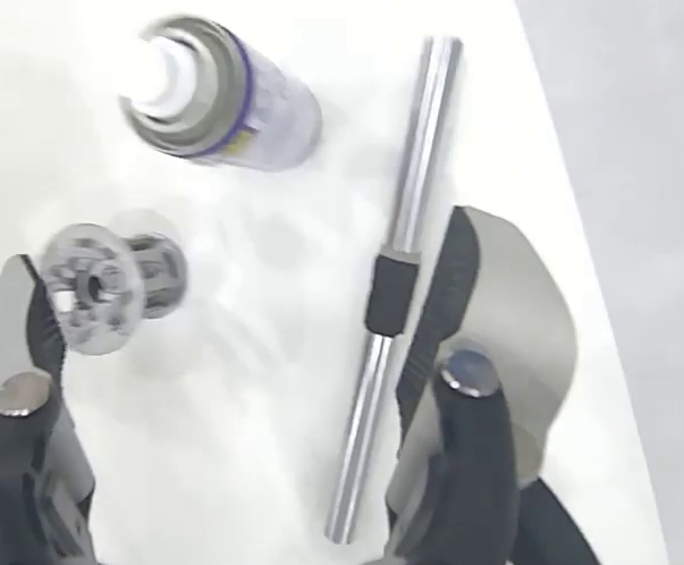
In three-dimensional space, how far apart are the spot at [492, 424] and the spray can at [220, 101], in centimetres? Number only.
12.2
Check which of the spray can at [220, 101] and the rod at [402, 266] is farther from the camera.
rod
Looking at this photo, what's the depth of the spot at [131, 393], in centimetres? Number only.
30.1
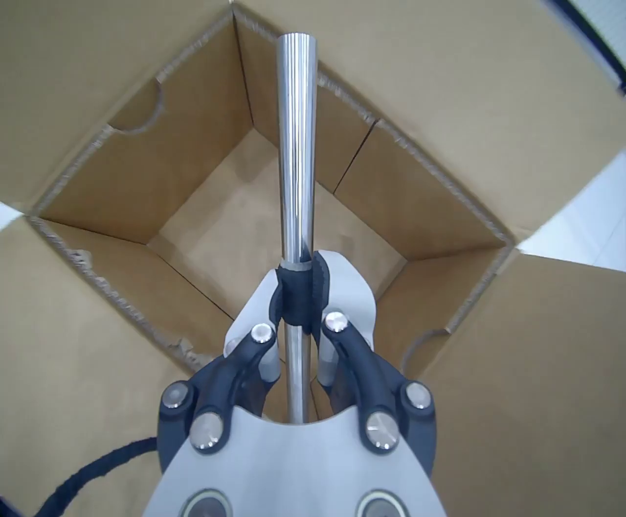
In three-dimensional space, how far apart are the shiny metal rod at [296, 146] and the spot at [457, 214], in centimetres? Number only.
16.0
Check which of the shiny metal rod at [296, 146] and the spot at [448, 455] is farther from the camera.
spot at [448, 455]
Looking at this photo, what's the depth of the spot at [227, 225], in centimetres? Number only.
32.6
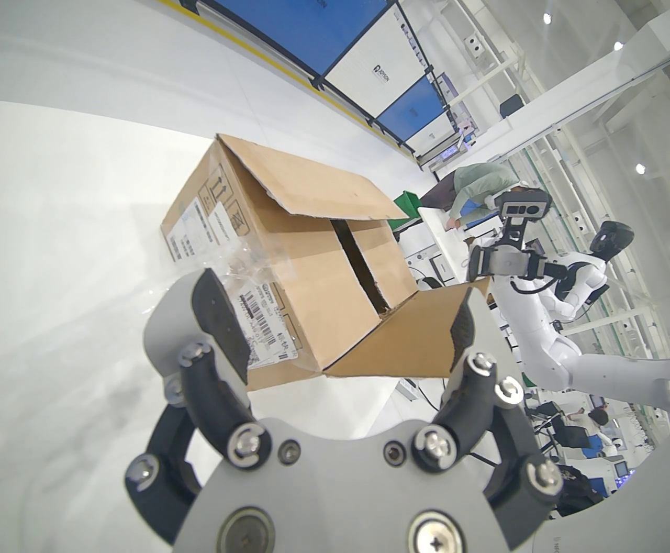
In three-dimensional space, how far apart are the spot at [102, 44] and the box at [314, 247], in centimetres? Number only.
169.4
Check which of the spot at [413, 100] and the spot at [240, 299] is farther from the camera.
spot at [413, 100]
Looking at this photo, what's the depth of the box at [314, 247], in centimetres? Number only.
26.1
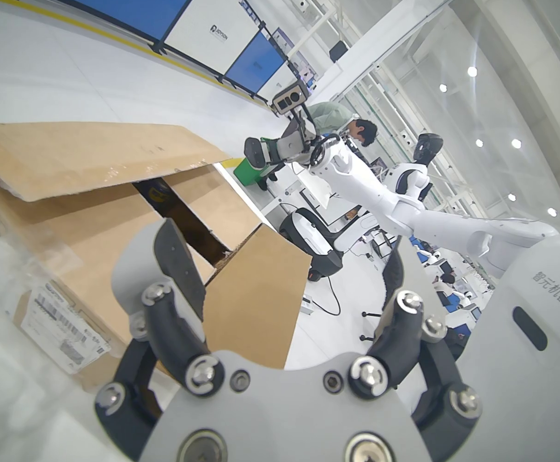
In three-dimensional space, how far apart are the spot at [508, 337] and the white shipping label at [63, 324], in centimetres? Number only.
50.7
Check which of the spot at [303, 7] and the white shipping label at [63, 324] is farther from the camera.
spot at [303, 7]
Looking at this photo, what's the depth of the spot at [234, 70], in centimetres? Number only.
352.2
